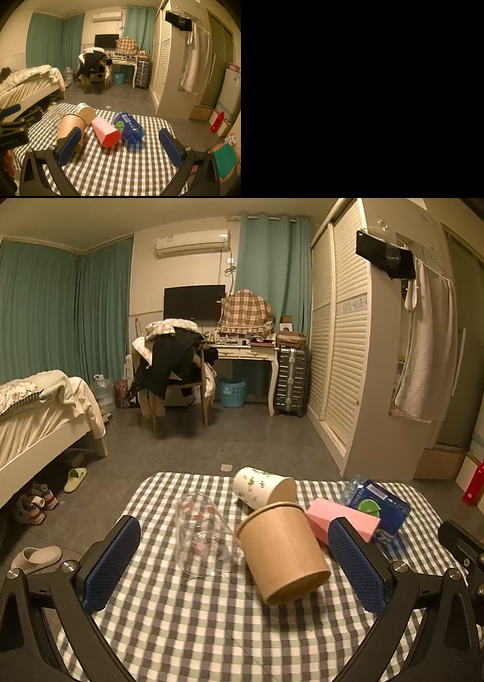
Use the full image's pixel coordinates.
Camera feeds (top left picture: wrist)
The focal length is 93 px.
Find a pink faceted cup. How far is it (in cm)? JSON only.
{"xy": [106, 132], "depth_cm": 23.1}
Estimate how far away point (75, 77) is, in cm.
249.0
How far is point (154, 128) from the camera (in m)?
0.34
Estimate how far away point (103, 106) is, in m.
1.43
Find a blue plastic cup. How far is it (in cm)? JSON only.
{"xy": [129, 127], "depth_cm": 25.3}
